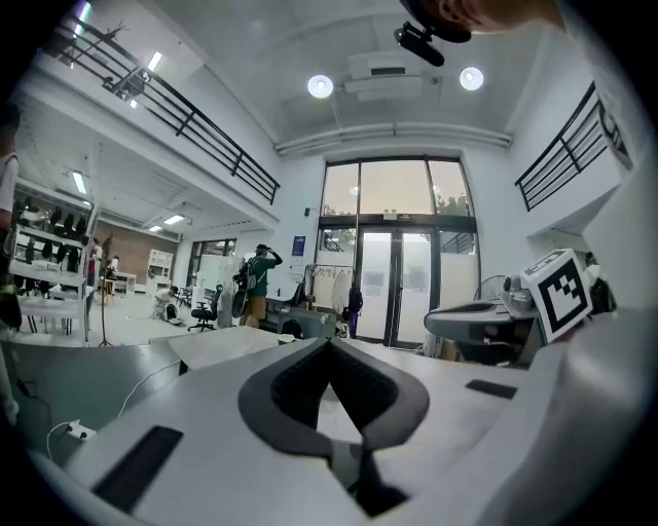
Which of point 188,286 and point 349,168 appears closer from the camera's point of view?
point 349,168

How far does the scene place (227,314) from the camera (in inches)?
125.18

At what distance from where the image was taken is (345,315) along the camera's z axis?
2.743 metres

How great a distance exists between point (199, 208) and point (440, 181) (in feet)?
18.877

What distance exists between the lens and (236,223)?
13.389 feet

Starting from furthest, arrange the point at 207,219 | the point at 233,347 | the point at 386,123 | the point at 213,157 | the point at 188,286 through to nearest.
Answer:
the point at 188,286
the point at 207,219
the point at 386,123
the point at 213,157
the point at 233,347

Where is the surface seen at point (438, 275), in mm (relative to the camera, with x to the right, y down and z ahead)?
(2163, 247, 2671)

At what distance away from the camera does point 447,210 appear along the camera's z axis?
283.4cm

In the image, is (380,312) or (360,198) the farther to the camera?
(360,198)

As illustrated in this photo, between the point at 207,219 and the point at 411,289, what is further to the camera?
the point at 207,219

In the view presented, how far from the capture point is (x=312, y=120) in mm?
3425

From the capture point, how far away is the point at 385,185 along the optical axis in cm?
334.1

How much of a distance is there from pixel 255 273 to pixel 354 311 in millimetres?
1789

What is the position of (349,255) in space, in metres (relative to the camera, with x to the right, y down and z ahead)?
(0.458, -0.172, 3.336)

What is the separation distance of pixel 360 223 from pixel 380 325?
218.3 centimetres

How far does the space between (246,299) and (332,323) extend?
1.432m

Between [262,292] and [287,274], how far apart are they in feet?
3.325

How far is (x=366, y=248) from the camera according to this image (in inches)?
127.78

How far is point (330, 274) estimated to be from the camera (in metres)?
3.188

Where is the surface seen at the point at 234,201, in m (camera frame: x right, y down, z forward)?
(-1.703, -1.130, 2.507)

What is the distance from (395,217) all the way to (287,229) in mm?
2447

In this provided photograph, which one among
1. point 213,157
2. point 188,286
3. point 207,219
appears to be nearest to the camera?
point 213,157

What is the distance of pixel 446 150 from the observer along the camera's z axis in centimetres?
276.2
